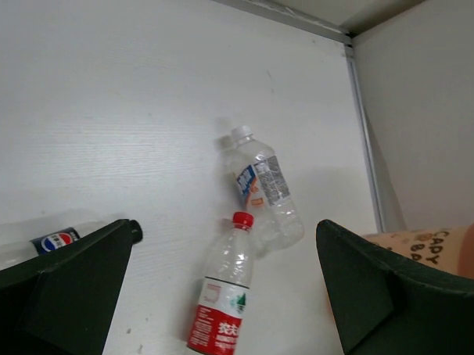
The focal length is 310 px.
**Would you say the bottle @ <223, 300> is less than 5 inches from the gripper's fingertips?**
no

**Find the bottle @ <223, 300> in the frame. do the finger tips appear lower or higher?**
higher

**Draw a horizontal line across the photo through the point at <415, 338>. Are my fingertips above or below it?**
above

